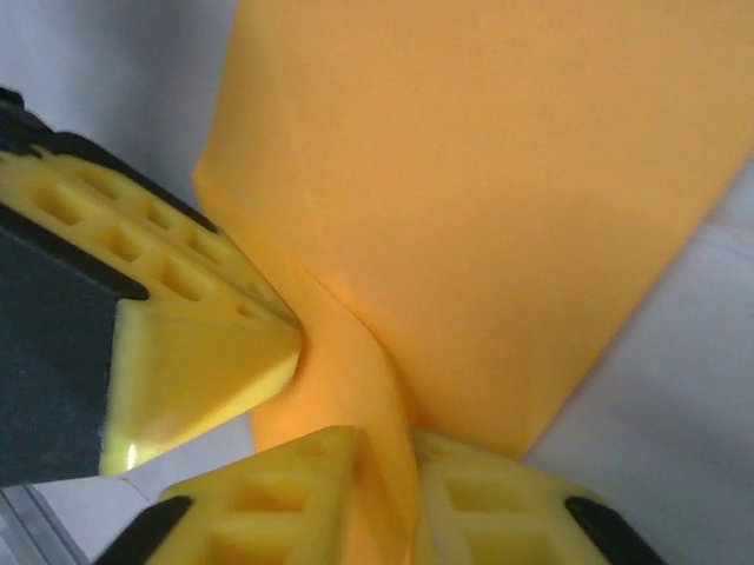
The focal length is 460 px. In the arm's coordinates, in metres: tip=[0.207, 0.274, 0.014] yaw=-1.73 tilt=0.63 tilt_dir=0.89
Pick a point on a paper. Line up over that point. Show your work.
Paper: at (471, 177)
Going straight down, the gripper lands at: (381, 447)
Error right in the picture ≈ 0.017 m
Error up in the picture ≈ 0.053 m
Picture right, in the arm's axes = (cos(yaw), sin(yaw)) = (cos(-1.73), sin(-1.73)) = (-0.159, -0.987)
Picture up, in the arm's axes = (-sin(yaw), cos(yaw)) = (0.987, -0.159)
Move = error right × picture right + error up × picture up = 0.017 × (-0.159, -0.987) + 0.053 × (0.987, -0.159) = (0.050, -0.025) m
Goal = tip + move = (0.207, 0.274) + (0.050, -0.025) = (0.257, 0.249) m
Length of the move = √(0.050² + (-0.025)²) = 0.056 m
Already lined up (within 0.02 m)? 0.056 ≥ 0.02, so no
